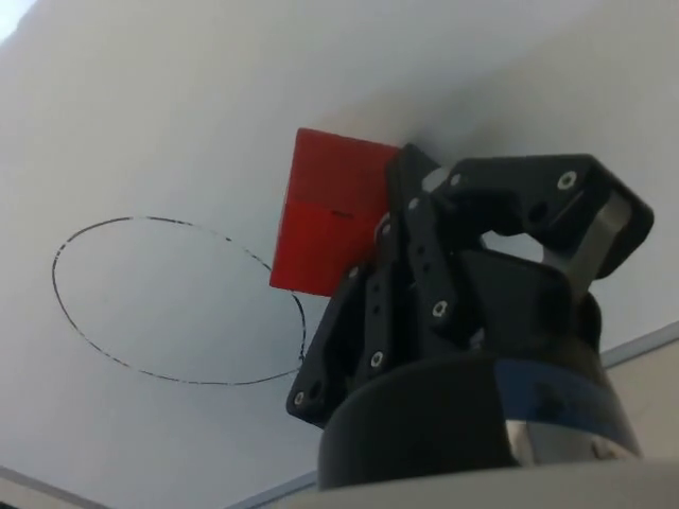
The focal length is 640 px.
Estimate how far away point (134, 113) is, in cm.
27.4
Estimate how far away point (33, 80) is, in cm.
26.5
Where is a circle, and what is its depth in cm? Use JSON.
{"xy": [170, 302], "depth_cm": 36.2}
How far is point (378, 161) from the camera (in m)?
0.263
